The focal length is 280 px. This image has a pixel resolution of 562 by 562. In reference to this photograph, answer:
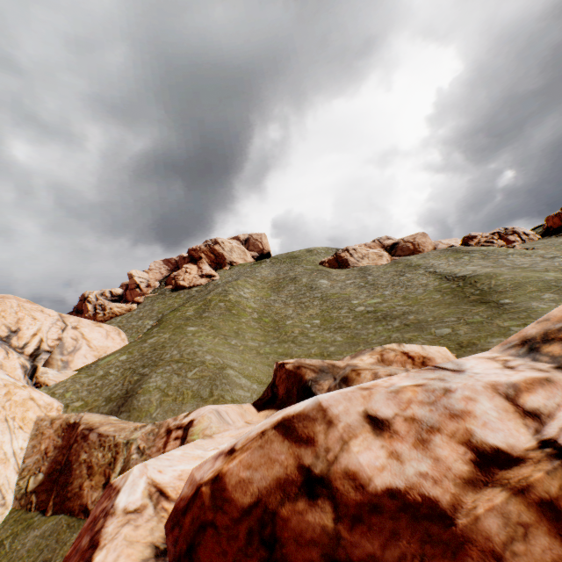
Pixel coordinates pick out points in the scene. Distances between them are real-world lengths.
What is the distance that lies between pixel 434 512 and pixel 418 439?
0.78 metres

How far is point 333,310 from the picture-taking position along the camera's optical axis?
121ft

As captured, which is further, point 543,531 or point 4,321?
point 4,321

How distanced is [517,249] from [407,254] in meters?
19.9

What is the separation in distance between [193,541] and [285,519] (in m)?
1.37

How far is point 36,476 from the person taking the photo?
13688 mm

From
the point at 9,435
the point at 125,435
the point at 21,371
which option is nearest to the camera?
the point at 125,435

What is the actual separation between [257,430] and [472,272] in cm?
3660

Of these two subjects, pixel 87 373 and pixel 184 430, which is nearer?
pixel 184 430

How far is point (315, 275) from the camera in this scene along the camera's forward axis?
5884 centimetres

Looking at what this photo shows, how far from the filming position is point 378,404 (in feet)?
13.8

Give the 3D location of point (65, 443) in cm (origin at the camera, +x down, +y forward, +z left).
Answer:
(866, 1495, 1147)

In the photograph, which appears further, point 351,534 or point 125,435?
point 125,435

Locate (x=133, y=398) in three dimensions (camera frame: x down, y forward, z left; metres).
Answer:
(7.51, 18.00, 9.48)

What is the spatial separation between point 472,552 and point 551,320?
17.9ft

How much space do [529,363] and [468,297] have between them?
25.9 m

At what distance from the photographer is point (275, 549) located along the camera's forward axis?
11.1ft

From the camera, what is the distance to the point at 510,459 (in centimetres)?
366

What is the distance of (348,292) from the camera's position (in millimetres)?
43406

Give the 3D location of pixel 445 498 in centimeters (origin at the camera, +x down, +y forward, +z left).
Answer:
(261, 338, -198)

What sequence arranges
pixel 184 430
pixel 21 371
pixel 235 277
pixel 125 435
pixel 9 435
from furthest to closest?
pixel 235 277, pixel 21 371, pixel 9 435, pixel 125 435, pixel 184 430

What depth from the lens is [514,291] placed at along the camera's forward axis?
24906 mm

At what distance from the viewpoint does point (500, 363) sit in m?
5.42
